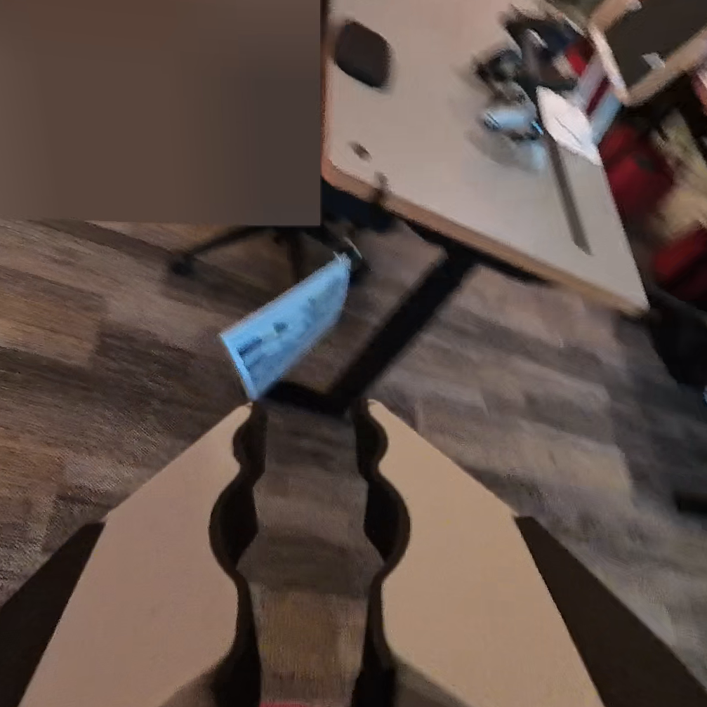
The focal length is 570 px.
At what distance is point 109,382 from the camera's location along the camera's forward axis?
1.439 metres

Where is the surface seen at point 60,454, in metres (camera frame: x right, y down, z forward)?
(-0.693, 0.246, 1.267)

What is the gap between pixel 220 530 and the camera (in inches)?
3.53

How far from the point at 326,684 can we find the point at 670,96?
120.70 inches

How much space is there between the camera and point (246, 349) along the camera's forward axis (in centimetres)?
111.8

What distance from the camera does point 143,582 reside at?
0.076 m

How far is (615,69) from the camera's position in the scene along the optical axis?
1.457m

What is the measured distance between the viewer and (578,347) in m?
2.612

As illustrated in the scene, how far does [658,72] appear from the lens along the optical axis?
4.463ft

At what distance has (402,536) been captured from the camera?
0.294ft

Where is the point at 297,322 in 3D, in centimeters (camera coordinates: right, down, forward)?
(-12.1, -4.9, 118.2)

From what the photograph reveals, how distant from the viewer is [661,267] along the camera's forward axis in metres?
3.348

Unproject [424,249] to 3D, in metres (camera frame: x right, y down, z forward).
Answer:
(0.277, -0.391, 2.476)
